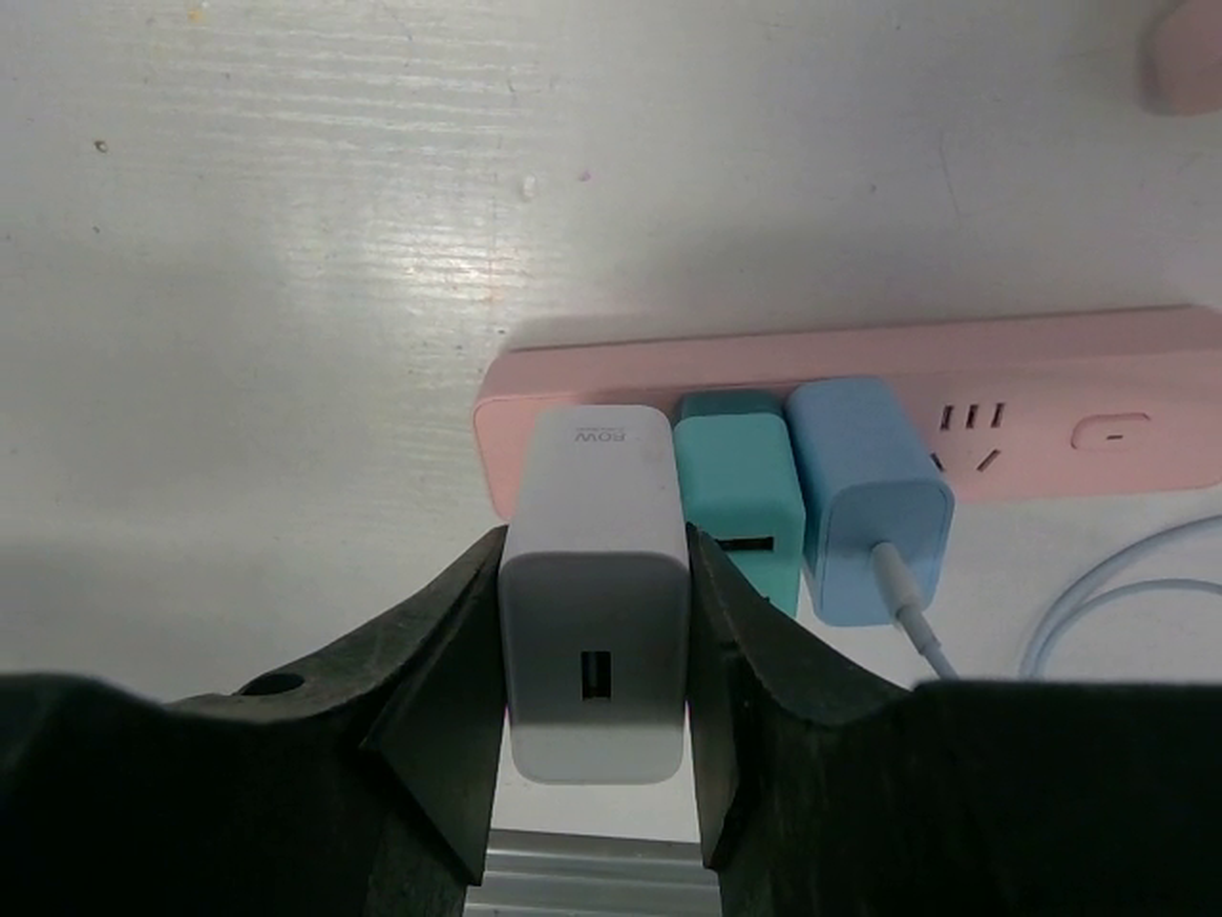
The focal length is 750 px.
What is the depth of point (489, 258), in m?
0.20
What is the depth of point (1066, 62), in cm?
17.3
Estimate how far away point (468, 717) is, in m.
0.10
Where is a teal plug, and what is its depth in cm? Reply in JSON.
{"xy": [739, 486], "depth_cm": 15.7}
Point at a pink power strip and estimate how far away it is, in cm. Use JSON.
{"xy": [1096, 402], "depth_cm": 18.9}
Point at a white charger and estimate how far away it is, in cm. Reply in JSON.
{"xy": [596, 581], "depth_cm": 11.8}
